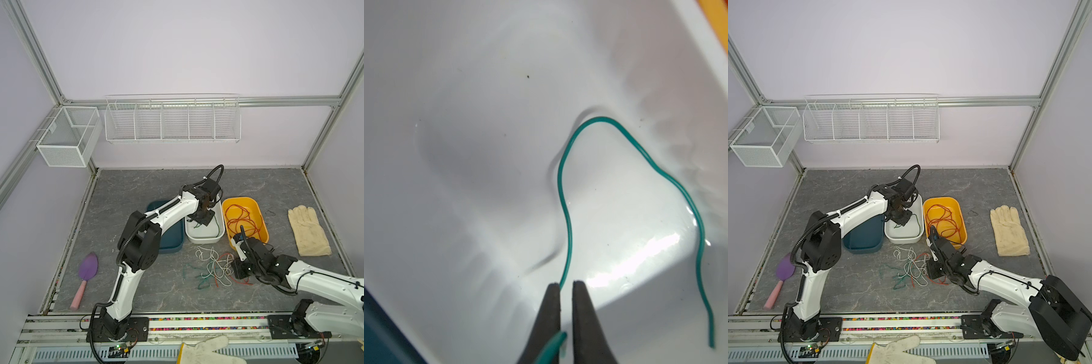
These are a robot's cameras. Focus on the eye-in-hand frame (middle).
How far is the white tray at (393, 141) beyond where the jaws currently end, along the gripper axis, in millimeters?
64
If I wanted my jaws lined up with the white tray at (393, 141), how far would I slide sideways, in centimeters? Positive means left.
+10.4
